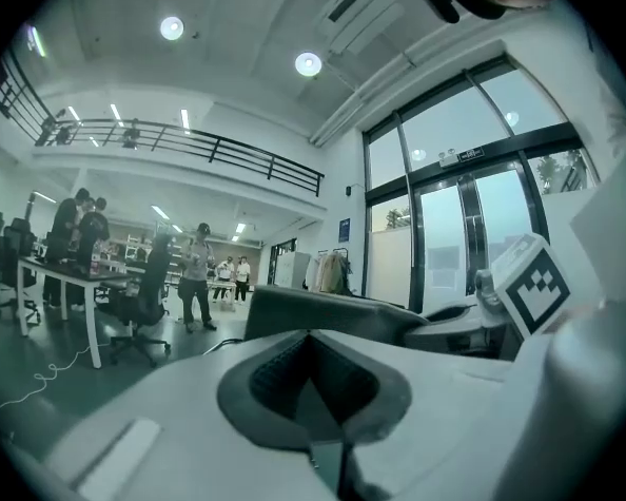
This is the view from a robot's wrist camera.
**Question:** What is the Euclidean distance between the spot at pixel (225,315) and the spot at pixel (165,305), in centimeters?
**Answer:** About 147cm.

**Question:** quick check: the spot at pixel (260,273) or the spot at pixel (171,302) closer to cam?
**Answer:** The spot at pixel (171,302).

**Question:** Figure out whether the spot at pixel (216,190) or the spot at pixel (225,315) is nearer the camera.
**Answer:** The spot at pixel (216,190).

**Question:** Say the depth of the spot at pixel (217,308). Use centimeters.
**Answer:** About 378cm.

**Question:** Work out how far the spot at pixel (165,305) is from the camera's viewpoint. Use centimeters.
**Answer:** About 276cm.

